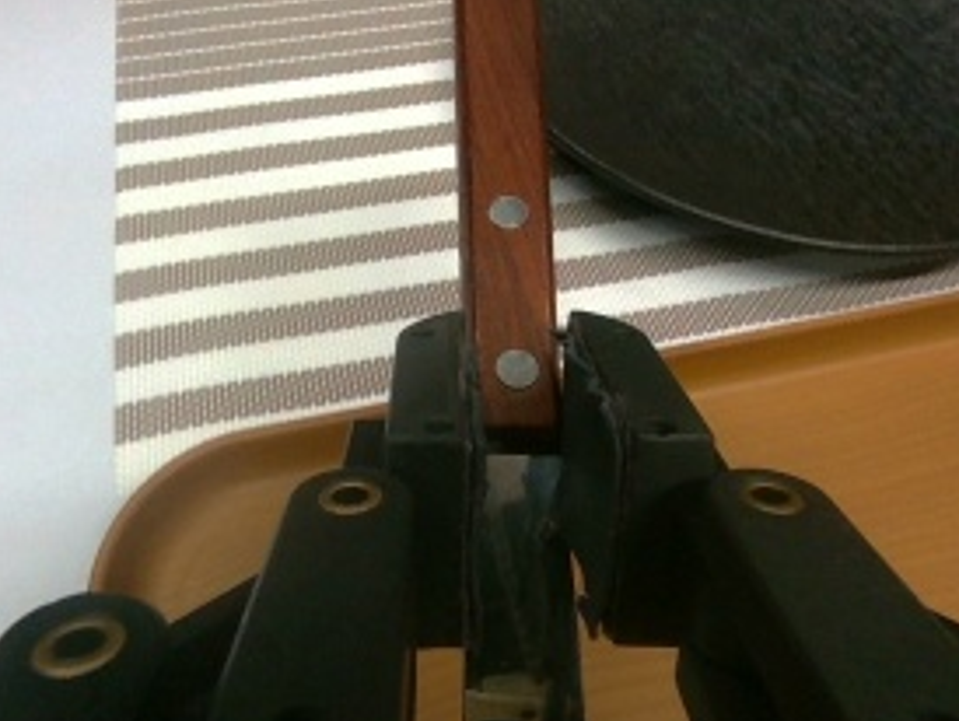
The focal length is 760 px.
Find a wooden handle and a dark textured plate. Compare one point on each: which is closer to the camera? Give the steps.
Wooden handle: pixel (498, 43), depth ~ 11.6 cm
Dark textured plate: pixel (838, 89), depth ~ 25.6 cm
Compare the depths: 11.6 < 25.6
Closer to the camera: wooden handle
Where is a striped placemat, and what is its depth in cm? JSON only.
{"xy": [288, 50], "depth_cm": 27.9}
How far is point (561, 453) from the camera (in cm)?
9.1
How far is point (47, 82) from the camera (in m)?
0.266
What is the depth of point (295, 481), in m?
0.176
